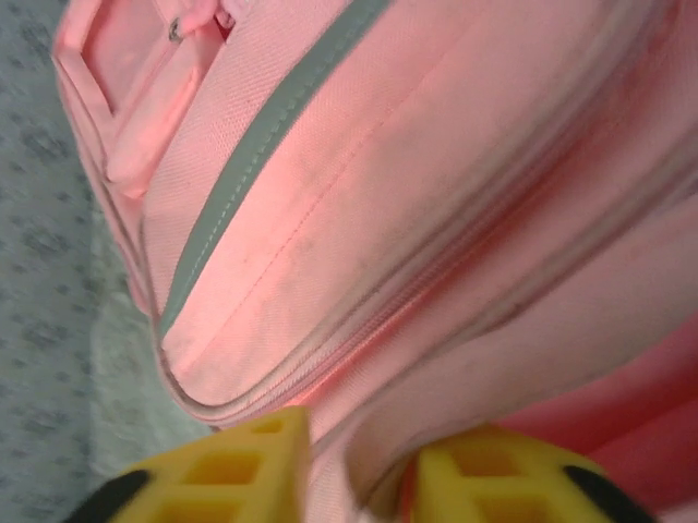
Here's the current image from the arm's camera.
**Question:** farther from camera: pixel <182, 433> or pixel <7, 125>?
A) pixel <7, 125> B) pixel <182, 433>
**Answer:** A)

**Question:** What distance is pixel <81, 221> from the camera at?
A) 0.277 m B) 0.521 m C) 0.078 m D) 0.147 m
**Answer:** B)

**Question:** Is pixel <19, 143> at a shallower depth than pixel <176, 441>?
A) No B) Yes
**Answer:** A)

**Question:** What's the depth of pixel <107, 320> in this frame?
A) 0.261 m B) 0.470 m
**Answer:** B)

